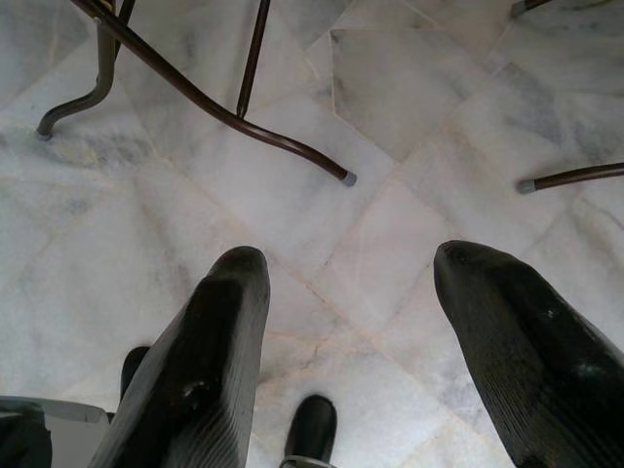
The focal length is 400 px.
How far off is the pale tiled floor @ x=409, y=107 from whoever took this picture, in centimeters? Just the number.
79.7

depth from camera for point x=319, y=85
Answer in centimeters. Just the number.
81.4

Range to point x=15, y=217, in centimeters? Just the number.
75.3

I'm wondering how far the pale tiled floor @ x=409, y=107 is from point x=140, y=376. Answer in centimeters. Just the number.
81.9

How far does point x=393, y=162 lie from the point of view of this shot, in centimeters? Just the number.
75.7

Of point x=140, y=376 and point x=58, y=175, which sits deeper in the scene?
point x=58, y=175

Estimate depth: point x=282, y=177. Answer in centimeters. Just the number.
75.4

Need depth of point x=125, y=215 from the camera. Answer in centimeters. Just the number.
74.3

